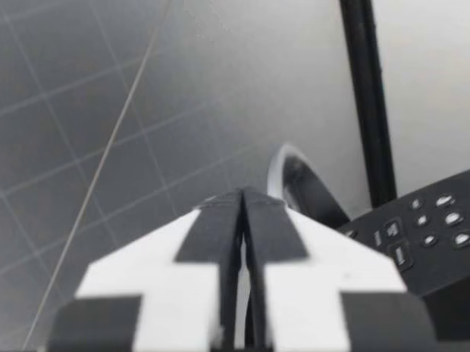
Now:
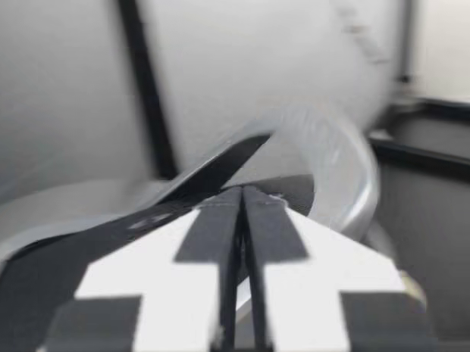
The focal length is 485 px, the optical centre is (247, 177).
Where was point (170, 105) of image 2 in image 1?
[398, 139]
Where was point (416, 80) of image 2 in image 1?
out of view
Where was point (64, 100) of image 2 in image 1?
[308, 130]
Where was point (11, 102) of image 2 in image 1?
[270, 130]
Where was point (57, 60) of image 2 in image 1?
[308, 96]
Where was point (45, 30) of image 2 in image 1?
[303, 72]
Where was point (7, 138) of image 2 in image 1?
[262, 159]
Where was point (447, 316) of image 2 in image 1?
out of view
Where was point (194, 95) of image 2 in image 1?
[422, 131]
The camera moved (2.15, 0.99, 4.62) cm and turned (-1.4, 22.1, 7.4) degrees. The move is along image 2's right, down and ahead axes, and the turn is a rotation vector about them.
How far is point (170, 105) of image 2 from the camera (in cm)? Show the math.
Match in image 1: (398, 139)
Lens distortion: small
Corrected for the turn = (398, 139) rotated by (1.4, -22.1, -7.4) degrees = (200, 122)
Shift in x = 200 - 170 = 30 px
Pixels from centre = 200 - 247 = -47 px
Depth = (focal length * move right - pixels from centre * move ahead) / shift = (485 * 2.15 - (-47) * 4.62) / 30 = (1042.75 - (-217.14)) / 30 = 1259.89 / 30 = 42.0 cm
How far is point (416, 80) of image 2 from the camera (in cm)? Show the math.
Match in image 1: out of view, so can't triangulate
Depth ~ 76.5 cm
